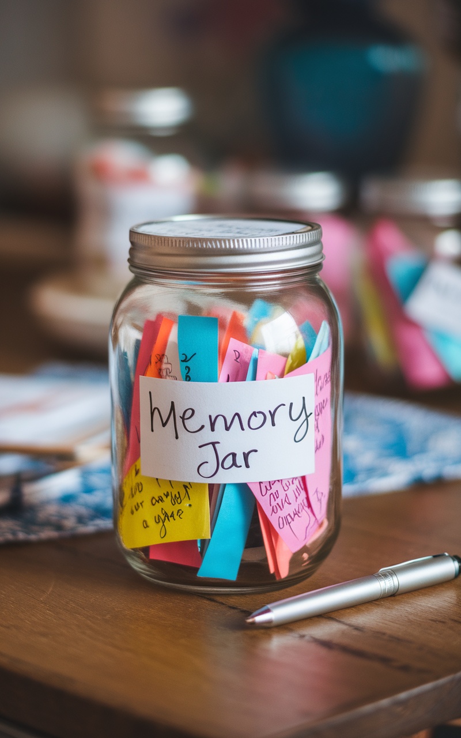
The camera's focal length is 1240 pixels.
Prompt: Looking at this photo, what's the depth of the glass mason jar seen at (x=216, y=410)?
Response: ~54.5cm.

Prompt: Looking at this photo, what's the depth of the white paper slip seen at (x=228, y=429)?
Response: ~54.6cm.

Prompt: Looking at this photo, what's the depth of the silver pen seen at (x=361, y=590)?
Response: ~55.8cm.

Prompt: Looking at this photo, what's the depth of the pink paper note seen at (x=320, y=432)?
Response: ~57.4cm.

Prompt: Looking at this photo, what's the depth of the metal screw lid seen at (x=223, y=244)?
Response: ~53.8cm.

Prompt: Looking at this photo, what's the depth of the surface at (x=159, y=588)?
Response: ~58.1cm.

